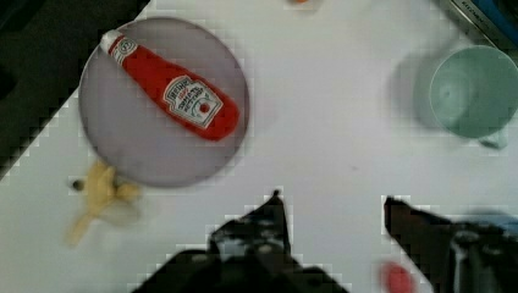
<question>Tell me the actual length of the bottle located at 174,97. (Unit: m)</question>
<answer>0.22 m</answer>
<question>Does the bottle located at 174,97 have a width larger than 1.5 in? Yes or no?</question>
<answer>yes</answer>
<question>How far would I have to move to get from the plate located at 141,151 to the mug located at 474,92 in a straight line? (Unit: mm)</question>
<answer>471 mm</answer>
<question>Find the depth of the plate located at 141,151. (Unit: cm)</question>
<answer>53 cm</answer>
